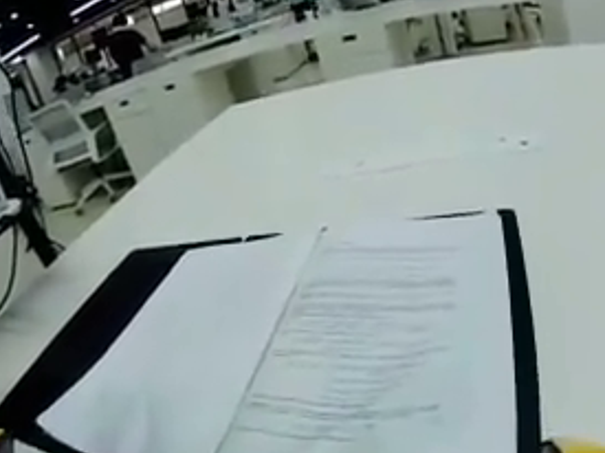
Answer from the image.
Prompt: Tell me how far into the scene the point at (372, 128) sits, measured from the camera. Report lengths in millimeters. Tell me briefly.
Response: Relative to the camera, the point at (372, 128) sits at a depth of 758 mm.

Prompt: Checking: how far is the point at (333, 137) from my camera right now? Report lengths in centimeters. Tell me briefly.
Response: The distance from the camera to the point at (333, 137) is 77.8 cm.

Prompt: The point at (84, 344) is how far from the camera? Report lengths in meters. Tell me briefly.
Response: Relative to the camera, the point at (84, 344) sits at a depth of 0.449 m.

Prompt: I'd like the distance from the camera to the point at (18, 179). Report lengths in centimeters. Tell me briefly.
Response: From the viewpoint of this photo, the point at (18, 179) is 59.3 cm away.

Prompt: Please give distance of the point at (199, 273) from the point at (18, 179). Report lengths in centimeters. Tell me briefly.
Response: Taking depth into account, the point at (199, 273) and the point at (18, 179) are 34.0 cm apart.

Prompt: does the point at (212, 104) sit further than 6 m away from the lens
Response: No.

